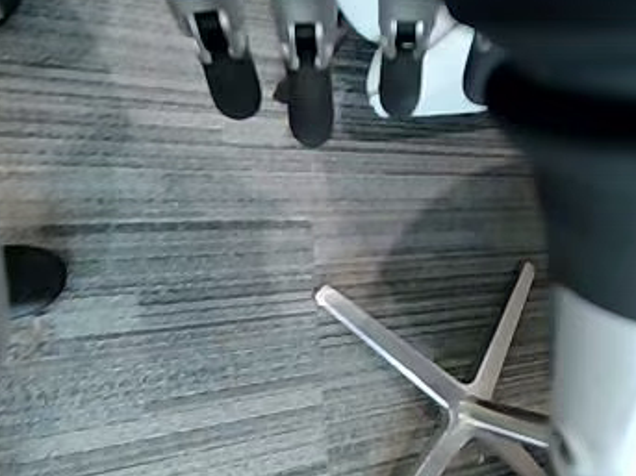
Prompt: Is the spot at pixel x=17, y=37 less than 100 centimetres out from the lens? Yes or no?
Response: Yes.

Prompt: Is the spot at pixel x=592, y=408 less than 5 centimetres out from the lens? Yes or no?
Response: No.

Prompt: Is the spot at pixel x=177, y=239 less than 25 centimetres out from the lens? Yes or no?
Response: No.

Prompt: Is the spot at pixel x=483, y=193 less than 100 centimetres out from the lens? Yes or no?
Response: Yes.

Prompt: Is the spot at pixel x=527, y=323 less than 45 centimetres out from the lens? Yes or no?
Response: No.

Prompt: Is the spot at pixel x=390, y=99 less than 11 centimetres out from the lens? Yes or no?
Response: No.

